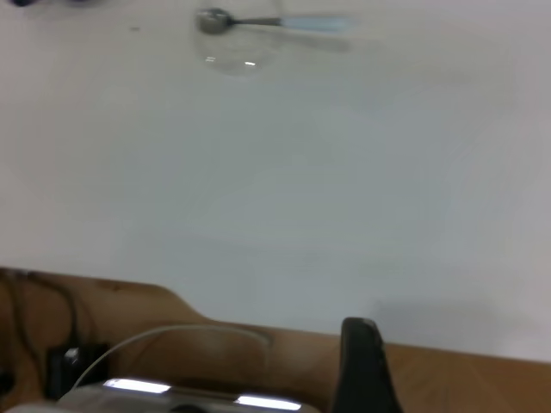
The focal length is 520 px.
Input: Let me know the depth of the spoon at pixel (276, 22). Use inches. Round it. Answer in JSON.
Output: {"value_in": 19}
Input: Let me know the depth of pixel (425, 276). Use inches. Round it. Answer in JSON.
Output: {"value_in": 18}
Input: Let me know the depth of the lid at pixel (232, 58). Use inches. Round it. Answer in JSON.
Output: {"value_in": 20}
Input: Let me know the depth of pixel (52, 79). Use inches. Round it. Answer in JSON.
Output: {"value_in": 20}
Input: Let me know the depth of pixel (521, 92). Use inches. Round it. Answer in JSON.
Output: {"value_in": 18}
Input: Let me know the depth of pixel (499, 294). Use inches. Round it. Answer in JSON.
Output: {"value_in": 17}
